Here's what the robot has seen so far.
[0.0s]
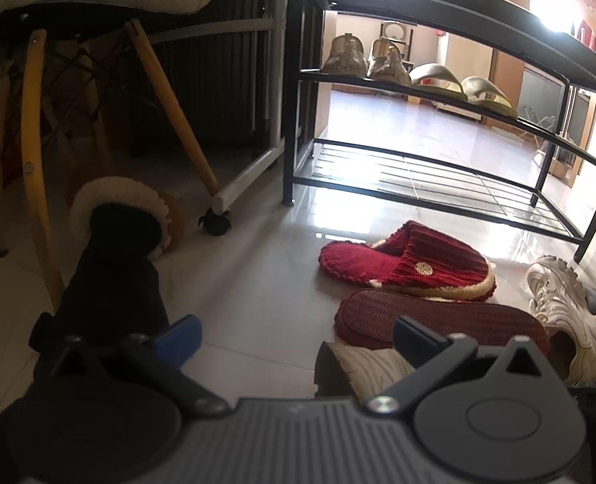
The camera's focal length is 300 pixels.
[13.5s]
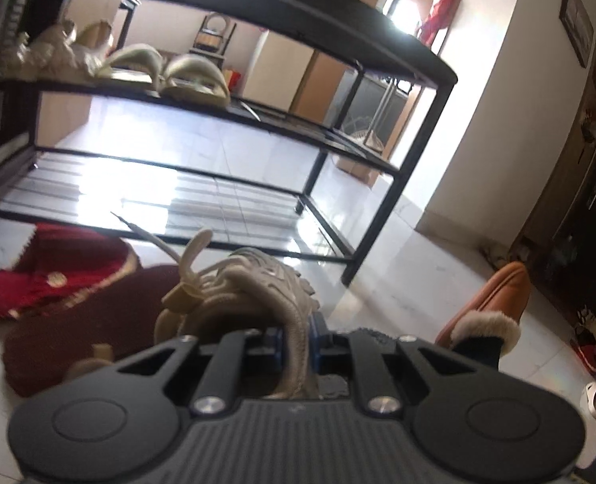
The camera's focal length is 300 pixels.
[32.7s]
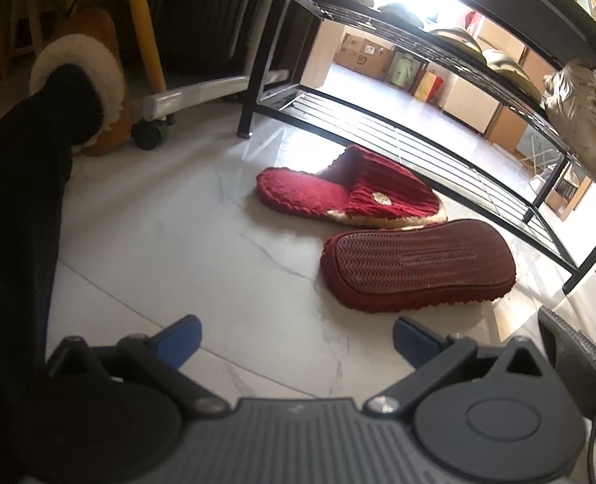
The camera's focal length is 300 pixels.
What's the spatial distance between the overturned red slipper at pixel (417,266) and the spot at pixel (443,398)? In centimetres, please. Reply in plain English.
The overturned red slipper at pixel (417,266) and the spot at pixel (443,398) sit about 23.5 centimetres from each other.
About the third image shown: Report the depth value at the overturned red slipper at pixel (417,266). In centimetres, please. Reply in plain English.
From the look of it, the overturned red slipper at pixel (417,266) is 27.6 centimetres from the camera.
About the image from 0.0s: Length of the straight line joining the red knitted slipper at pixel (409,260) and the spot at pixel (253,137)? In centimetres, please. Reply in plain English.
Measured point to point, the red knitted slipper at pixel (409,260) and the spot at pixel (253,137) are 47.2 centimetres apart.
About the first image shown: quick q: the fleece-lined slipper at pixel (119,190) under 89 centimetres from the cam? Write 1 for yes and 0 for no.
1
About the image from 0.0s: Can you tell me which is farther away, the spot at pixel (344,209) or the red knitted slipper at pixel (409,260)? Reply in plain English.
Seen from the camera, of the spot at pixel (344,209) and the red knitted slipper at pixel (409,260) the further one is the spot at pixel (344,209).
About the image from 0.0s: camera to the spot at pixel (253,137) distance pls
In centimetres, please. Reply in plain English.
The depth of the spot at pixel (253,137) is 68.2 centimetres.
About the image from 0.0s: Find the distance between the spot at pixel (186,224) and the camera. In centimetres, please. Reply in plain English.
Relative to the camera, the spot at pixel (186,224) sits at a depth of 51.0 centimetres.
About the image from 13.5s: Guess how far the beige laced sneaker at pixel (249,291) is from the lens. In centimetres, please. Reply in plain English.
Seen from the camera, the beige laced sneaker at pixel (249,291) lies at a depth of 12.8 centimetres.
